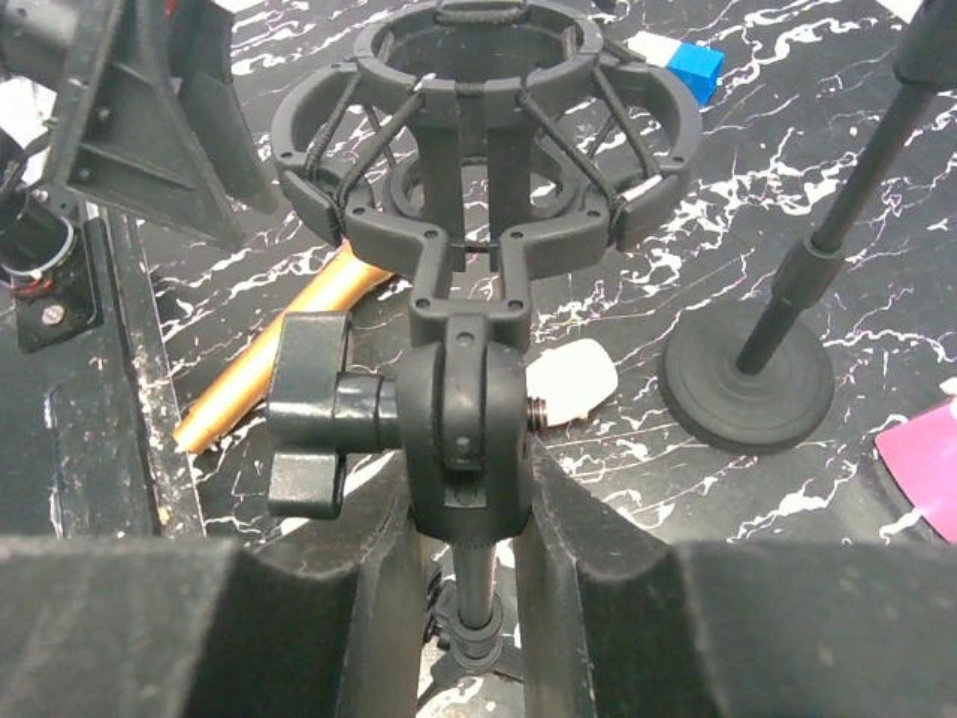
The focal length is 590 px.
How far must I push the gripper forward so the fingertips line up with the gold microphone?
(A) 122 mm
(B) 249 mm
(B) 249 mm
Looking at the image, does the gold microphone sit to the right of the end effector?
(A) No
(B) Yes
(A) No
